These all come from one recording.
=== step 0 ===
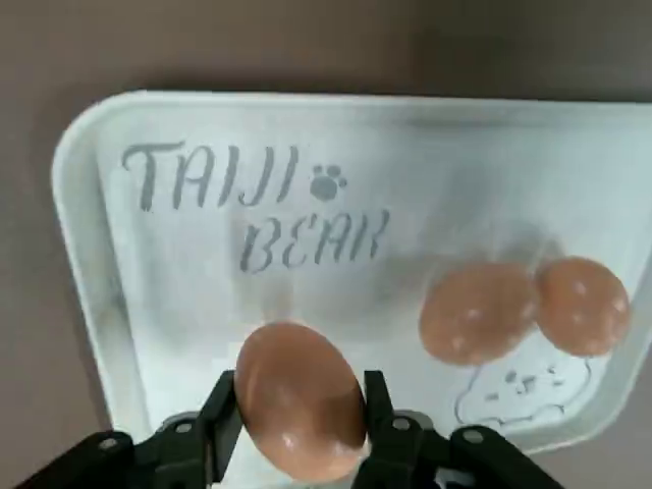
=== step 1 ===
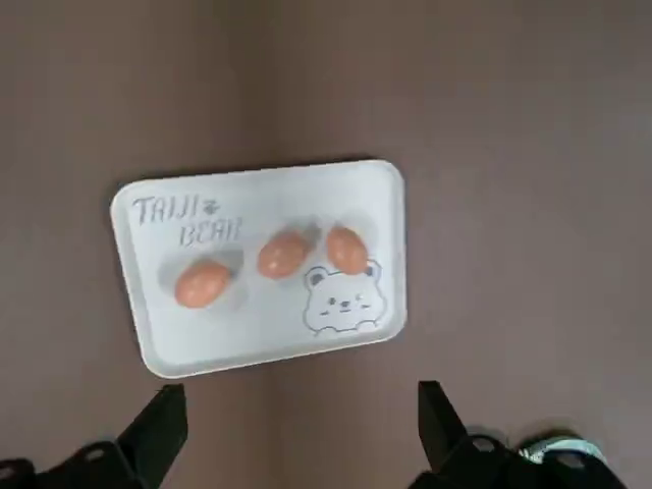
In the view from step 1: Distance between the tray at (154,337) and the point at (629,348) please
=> I get 67.2 cm.
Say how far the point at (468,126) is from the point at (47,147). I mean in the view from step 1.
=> About 44.0 cm apart.
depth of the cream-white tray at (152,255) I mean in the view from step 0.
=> That's 15.6 cm.
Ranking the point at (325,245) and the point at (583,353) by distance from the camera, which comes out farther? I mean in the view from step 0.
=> The point at (583,353).
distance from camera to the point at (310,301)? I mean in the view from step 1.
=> The camera is 46.7 cm from the point at (310,301).
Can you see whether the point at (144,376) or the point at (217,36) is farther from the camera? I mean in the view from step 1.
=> The point at (144,376).
